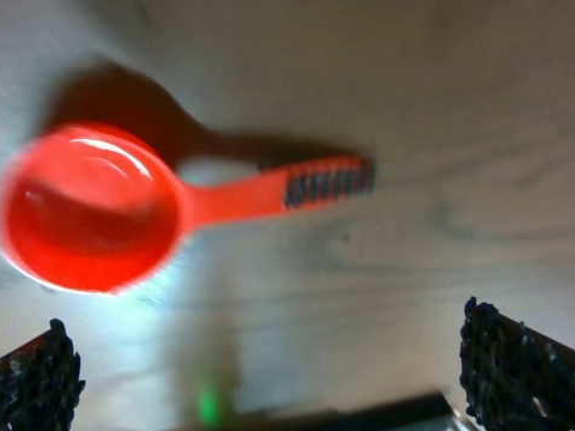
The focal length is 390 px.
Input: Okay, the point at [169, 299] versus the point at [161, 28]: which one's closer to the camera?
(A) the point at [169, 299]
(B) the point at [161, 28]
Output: B
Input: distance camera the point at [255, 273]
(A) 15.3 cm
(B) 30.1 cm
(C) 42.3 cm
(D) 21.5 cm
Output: D
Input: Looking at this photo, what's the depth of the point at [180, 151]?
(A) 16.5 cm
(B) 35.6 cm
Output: A
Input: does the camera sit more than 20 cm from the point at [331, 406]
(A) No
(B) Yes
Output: B
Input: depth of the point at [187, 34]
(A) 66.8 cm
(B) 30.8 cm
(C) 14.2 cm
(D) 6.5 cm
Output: C
